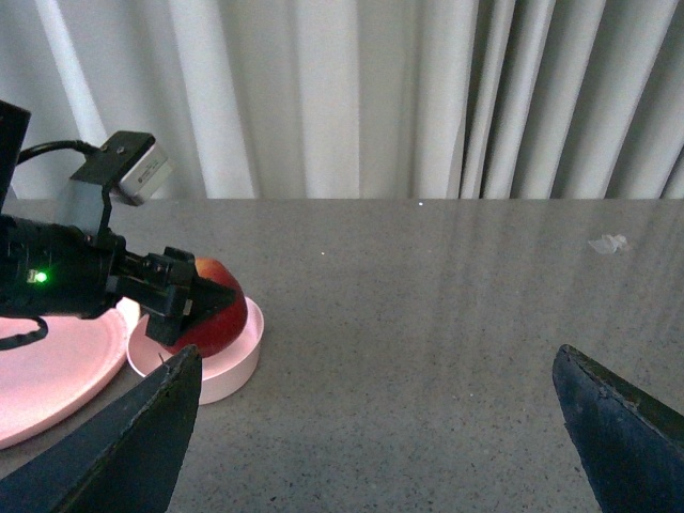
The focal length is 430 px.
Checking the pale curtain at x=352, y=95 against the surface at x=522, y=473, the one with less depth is the surface at x=522, y=473.
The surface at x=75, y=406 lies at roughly 349 mm from the camera.
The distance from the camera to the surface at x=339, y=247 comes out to 586 mm.
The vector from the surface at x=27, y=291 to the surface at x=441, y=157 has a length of 573 mm.
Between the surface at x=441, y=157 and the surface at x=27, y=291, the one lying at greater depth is the surface at x=441, y=157.
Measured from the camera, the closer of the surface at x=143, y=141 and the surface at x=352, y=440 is the surface at x=143, y=141.
